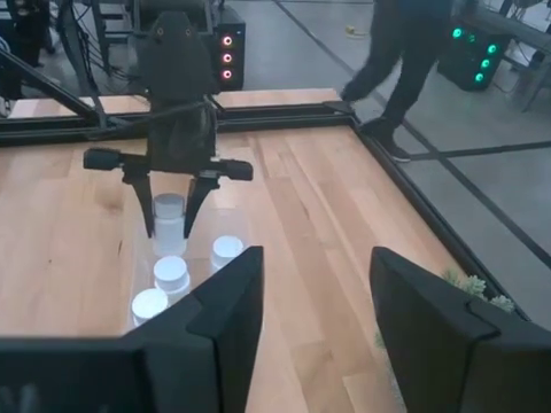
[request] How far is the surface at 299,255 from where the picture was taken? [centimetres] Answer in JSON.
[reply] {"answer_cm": 54.6}
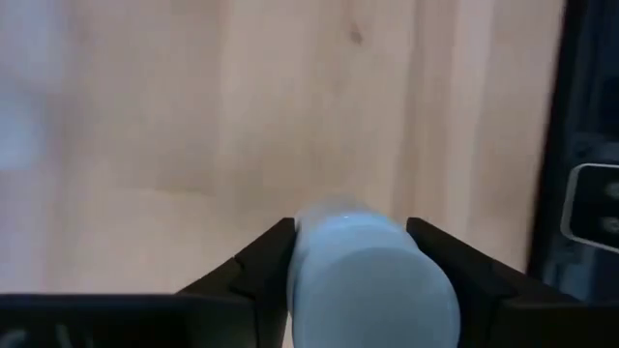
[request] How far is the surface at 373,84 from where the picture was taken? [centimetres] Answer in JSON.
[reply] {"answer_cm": 15.9}
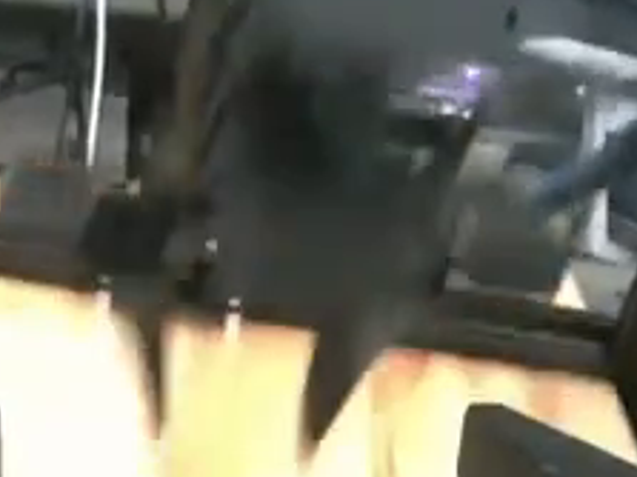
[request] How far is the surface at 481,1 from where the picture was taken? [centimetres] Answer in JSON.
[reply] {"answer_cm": 21.5}
